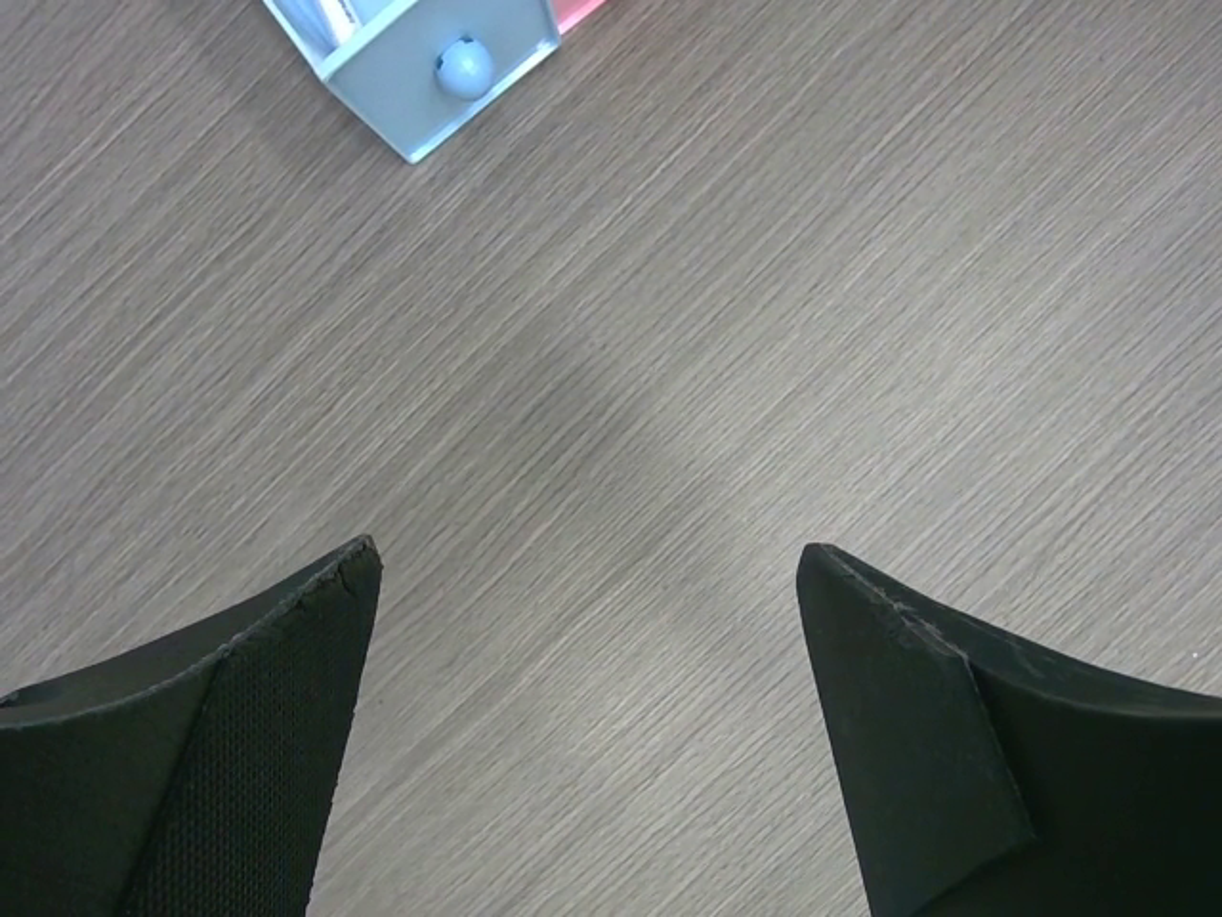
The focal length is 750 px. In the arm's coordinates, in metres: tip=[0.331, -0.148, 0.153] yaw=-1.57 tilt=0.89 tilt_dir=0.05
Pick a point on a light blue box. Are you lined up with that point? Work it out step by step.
Light blue box: pixel (384, 71)
Where the gripper would land, going straight down: (621, 514)
Offset right in the picture ≈ -0.071 m
Offset up in the picture ≈ 0.137 m
Picture right, in the arm's axes = (cos(yaw), sin(yaw)) = (cos(-1.57), sin(-1.57)) = (0.001, -1.000)
Picture up, in the arm's axes = (-sin(yaw), cos(yaw)) = (1.000, 0.001)
Move = offset right × picture right + offset up × picture up = -0.071 × (0.001, -1.000) + 0.137 × (1.000, 0.001) = (0.137, 0.071) m
New position = tip + move = (0.331, -0.148) + (0.137, 0.071) = (0.468, -0.077) m
Distance to move = √(0.137² + 0.071²) = 0.154 m
Lined up (within 0.02 m)? 0.154 ≥ 0.02, so no
